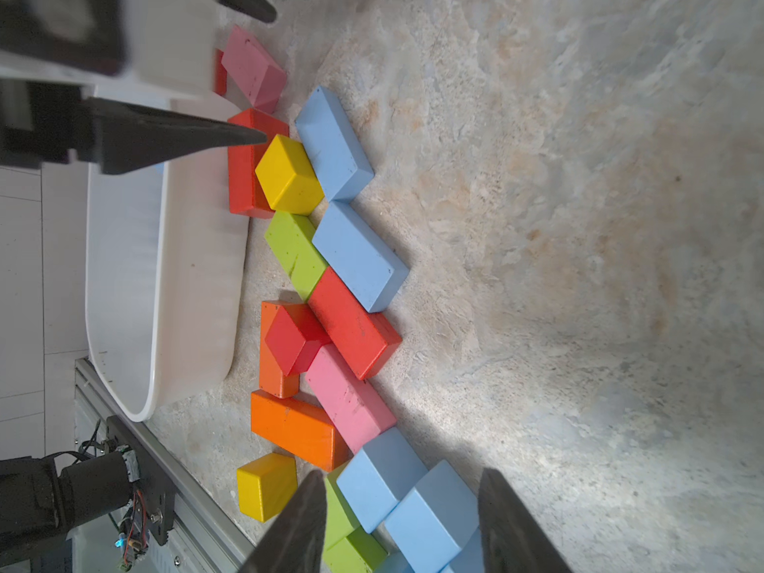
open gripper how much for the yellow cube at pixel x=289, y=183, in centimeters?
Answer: 3.4 centimeters.
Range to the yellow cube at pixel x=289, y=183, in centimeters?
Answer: 19.5 centimeters.
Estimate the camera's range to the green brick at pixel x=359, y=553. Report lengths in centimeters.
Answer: 18.0 centimeters.
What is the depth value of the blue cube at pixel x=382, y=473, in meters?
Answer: 0.164 meters.
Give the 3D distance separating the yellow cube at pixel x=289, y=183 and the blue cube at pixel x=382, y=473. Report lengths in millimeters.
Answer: 157 millimeters.
